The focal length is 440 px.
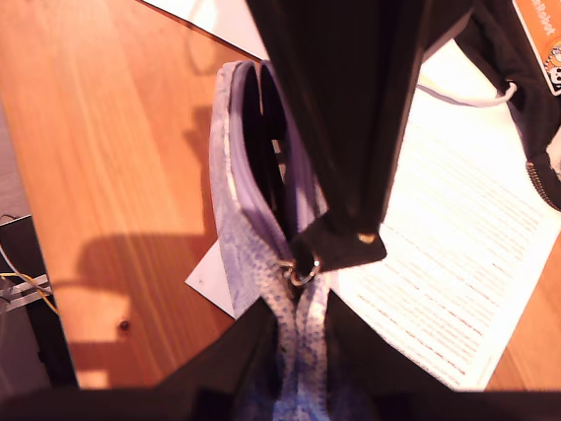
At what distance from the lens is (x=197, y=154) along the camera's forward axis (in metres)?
0.320

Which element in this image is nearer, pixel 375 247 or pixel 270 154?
pixel 375 247

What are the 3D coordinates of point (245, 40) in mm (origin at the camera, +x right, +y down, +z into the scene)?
(-28, -133, 349)

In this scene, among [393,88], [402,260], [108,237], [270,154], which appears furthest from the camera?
[402,260]

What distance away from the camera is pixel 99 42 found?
1.085 ft

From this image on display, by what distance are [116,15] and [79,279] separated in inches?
7.76

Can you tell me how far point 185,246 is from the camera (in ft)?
0.993

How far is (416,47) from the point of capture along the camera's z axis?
9.2 centimetres

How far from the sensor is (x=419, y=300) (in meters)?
0.318

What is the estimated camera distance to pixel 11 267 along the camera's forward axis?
0.904 metres

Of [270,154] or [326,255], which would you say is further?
[270,154]

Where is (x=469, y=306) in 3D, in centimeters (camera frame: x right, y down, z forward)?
(13.8, 6.9, 32.3)

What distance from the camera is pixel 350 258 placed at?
11.1 centimetres

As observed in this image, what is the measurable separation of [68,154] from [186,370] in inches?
10.37

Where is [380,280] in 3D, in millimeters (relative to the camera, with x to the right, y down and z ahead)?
(71, 50, 317)

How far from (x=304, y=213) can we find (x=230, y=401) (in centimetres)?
6.1

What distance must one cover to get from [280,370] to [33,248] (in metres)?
0.958

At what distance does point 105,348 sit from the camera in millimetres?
280

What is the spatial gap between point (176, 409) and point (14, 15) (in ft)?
1.197

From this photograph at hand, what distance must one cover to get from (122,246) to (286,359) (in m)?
0.217

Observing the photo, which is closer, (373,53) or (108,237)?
(373,53)

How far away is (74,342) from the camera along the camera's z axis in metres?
0.278

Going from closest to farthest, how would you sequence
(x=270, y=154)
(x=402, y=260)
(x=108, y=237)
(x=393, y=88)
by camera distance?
(x=393, y=88)
(x=270, y=154)
(x=108, y=237)
(x=402, y=260)
